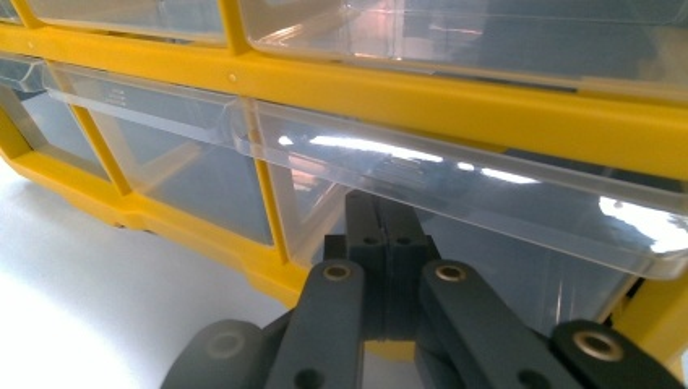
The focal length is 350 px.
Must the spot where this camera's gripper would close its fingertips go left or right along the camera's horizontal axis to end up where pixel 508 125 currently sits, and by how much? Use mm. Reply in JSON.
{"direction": "right", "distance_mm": 27}

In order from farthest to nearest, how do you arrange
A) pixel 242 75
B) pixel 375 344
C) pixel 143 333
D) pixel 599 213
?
1. pixel 143 333
2. pixel 375 344
3. pixel 242 75
4. pixel 599 213

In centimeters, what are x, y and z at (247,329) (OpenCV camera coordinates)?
(-1.7, 2.4, 6.1)

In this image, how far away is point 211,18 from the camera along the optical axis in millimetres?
111

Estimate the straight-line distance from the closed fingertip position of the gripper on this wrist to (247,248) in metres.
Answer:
0.084

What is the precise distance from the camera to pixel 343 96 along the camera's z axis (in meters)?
0.093

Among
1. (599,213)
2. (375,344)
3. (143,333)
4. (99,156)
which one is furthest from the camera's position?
(99,156)

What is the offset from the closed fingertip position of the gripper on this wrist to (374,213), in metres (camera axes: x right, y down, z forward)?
(0.000, -0.003, -0.015)

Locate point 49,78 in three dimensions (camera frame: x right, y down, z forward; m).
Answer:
(-0.135, -0.054, 0.161)

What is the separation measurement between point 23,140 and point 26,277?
0.122 m

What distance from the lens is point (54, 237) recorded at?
223 mm

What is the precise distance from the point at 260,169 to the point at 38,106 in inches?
7.84

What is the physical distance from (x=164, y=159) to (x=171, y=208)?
0.034 meters

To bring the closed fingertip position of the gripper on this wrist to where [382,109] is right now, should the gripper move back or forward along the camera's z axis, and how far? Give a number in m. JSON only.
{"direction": "back", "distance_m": 0.023}

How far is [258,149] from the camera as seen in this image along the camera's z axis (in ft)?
0.388

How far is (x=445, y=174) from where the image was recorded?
2.91 inches

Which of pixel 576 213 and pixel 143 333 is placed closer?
pixel 576 213

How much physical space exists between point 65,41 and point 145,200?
91 mm

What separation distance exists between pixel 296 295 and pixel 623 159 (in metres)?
0.124

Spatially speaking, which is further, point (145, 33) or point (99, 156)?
point (99, 156)

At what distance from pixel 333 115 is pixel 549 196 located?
0.055 m

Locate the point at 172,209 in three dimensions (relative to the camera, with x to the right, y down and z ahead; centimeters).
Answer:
(-9.6, 0.8, 19.8)

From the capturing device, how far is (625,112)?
6.6cm

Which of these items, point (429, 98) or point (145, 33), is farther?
point (145, 33)

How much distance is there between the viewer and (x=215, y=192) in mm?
170

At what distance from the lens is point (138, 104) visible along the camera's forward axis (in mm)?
135

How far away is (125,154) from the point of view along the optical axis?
0.626ft
